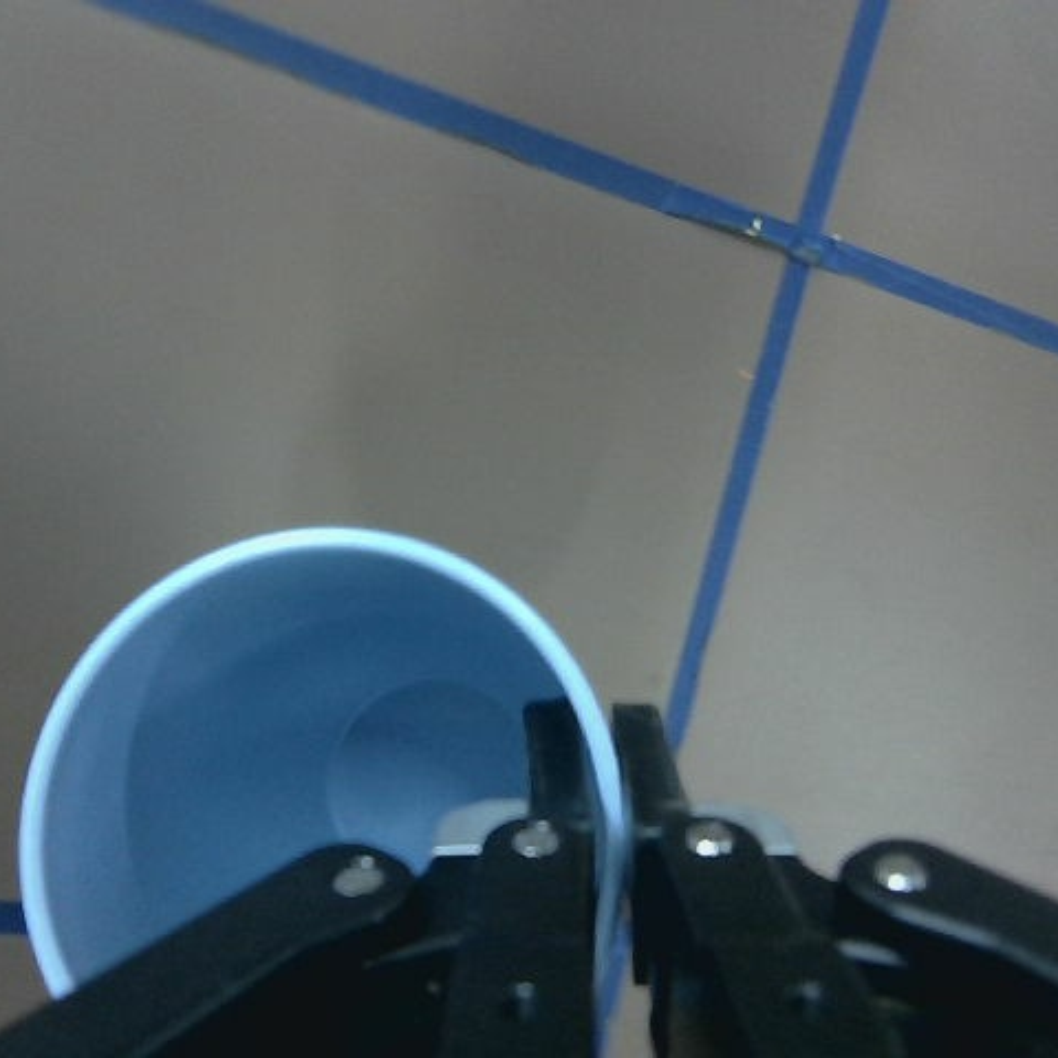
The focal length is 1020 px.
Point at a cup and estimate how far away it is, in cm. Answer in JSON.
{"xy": [314, 688], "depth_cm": 20.9}
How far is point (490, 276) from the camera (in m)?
0.287
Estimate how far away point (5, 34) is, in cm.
23.3
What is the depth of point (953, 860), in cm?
10.6
